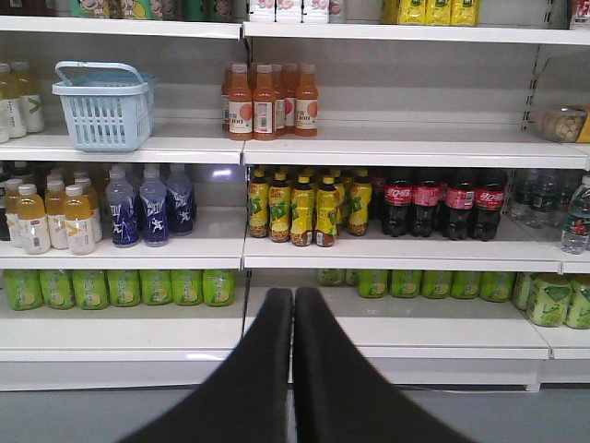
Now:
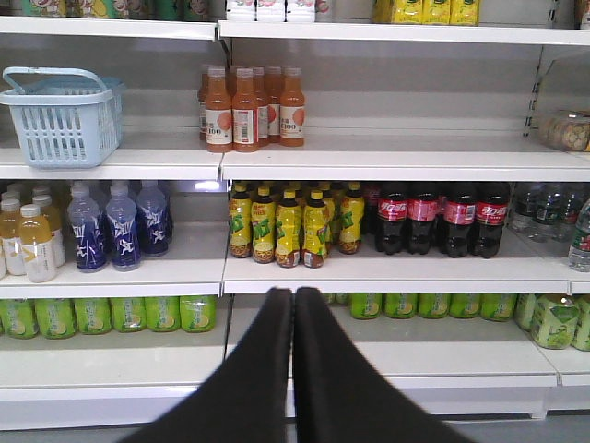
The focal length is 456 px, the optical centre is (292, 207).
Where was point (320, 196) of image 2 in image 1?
[331, 181]
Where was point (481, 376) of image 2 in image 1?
[478, 348]
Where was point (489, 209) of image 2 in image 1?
[487, 195]
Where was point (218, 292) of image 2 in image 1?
[238, 266]
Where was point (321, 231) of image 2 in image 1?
[332, 213]
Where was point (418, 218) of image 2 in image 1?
[422, 203]
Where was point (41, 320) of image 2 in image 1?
[78, 292]
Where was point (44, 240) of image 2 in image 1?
[85, 217]
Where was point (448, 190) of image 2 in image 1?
[449, 177]
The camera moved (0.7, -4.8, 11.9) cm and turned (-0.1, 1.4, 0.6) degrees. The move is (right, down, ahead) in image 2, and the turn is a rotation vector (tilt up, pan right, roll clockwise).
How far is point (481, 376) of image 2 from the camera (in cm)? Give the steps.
Match in image 1: (478, 348)
Lens distortion: small
With the camera's turn undone = (478, 348) rotated by (0.1, -1.4, -0.6) degrees = (466, 344)
Shift in y = 344 − 376 = -32 px
Pixels from centre = 344 − 207 = 137 px
Depth = (focal length × move down − pixels from centre × move ahead) ÷ shift = (456 × (-4.8) − 137 × 11.9) ÷ (-32) = (-2188.8 − 1630.3) ÷ (-32) = -3819.1 ÷ (-32) = 119.3 cm
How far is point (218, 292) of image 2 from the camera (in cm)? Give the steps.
Match in image 1: (238, 266)
Lens distortion: small
With the camera's turn undone = (238, 266) rotated by (0.1, -1.4, -0.6) degrees = (227, 266)
Shift in y = 266 − 292 = -26 px
Pixels from centre = 266 − 207 = 59 px
Depth = (focal length × move down − pixels from centre × move ahead) ÷ shift = (456 × (-4.8) − 59 × 11.9) ÷ (-26) = (-2188.8 − 702.1) ÷ (-26) = -2890.9 ÷ (-26) = 111.2 cm
